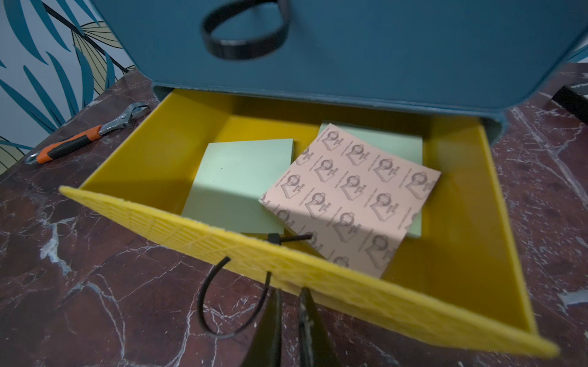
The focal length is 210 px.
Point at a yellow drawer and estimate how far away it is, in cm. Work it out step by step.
Location: (466, 256)
Edge pixels: (60, 190), (512, 237)
Apparent span = √((512 - 60)² + (237 - 190)²) = 454 px
Actual span ≈ 19.0 cm
Depth = focal length · actual span / apparent span = 210 · 19.0 / 454 = 8.8 cm
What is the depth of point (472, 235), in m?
0.082
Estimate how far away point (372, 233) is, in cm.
11.3
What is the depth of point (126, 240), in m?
0.247
